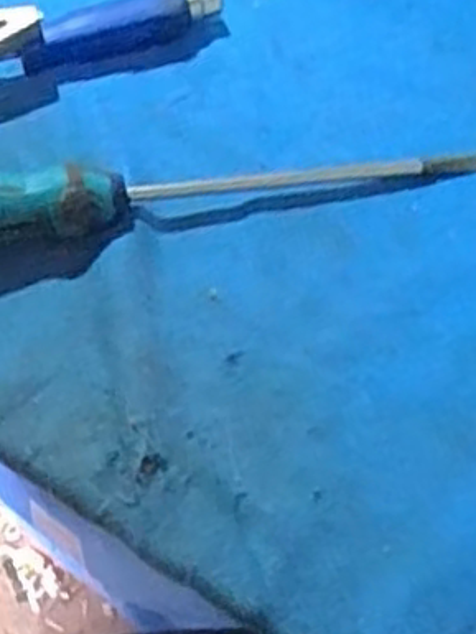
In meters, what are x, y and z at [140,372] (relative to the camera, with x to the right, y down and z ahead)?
(-0.036, 0.021, 0.355)

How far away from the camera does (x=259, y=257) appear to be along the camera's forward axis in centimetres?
39.2

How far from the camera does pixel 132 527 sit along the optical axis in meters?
0.333

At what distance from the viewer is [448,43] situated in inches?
17.75

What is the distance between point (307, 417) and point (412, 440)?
38 millimetres

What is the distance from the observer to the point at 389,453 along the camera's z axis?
1.149 feet

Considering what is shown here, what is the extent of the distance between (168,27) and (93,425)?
19.0 centimetres

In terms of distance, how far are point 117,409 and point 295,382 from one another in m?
0.067

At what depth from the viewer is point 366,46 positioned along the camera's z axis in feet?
1.475

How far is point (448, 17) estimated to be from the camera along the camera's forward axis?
459 millimetres

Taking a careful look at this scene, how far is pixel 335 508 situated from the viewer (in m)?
0.339

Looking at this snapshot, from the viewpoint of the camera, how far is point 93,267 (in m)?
0.382

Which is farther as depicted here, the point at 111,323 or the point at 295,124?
the point at 295,124

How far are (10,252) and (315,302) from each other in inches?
4.70

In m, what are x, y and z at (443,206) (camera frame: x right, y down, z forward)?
(0.081, -0.042, 0.404)

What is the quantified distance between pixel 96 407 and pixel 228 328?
0.060m

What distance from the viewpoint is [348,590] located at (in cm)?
32.3

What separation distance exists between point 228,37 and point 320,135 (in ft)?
0.218

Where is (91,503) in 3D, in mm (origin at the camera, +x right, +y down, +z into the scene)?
(-52, 66, 337)

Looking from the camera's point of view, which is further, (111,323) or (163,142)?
(163,142)
